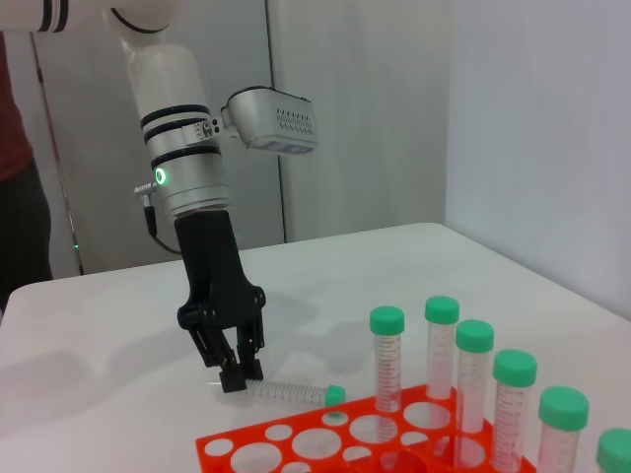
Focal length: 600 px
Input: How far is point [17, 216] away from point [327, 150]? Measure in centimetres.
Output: around 84cm
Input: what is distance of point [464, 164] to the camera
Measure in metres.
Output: around 0.86m
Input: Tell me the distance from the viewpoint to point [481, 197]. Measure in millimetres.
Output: around 837mm
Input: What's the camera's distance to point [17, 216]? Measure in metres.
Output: around 1.22m
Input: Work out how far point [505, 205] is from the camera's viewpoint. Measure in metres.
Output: around 0.79m
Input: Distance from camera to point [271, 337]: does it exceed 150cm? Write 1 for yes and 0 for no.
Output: 0
